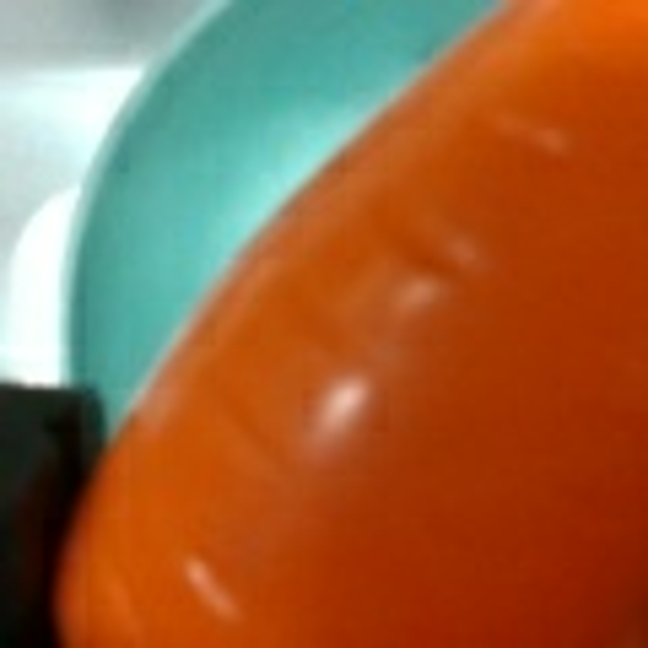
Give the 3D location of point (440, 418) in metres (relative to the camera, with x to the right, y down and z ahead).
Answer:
(0.005, 0.004, 0.046)

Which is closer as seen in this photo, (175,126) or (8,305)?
(175,126)

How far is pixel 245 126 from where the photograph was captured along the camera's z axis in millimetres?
137

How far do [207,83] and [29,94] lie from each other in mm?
53

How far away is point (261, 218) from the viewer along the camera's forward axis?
15.3 centimetres

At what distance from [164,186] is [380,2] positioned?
0.153 ft

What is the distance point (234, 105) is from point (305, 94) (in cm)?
1.6

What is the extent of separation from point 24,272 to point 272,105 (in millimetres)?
64

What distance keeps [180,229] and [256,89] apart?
0.085ft

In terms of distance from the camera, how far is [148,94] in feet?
0.37

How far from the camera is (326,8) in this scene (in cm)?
13.1

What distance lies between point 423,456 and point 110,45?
0.13 metres

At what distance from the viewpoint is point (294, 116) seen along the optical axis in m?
0.14

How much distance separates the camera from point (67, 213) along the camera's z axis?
0.16 meters

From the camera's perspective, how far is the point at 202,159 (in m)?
0.13

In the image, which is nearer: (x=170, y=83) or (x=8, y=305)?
(x=170, y=83)

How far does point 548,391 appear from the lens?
45 millimetres

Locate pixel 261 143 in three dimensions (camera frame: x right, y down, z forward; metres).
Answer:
(-0.015, -0.036, 0.143)

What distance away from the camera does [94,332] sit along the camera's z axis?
120 millimetres

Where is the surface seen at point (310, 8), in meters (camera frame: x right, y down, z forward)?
(-0.006, -0.053, 0.129)

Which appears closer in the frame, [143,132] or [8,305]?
[143,132]
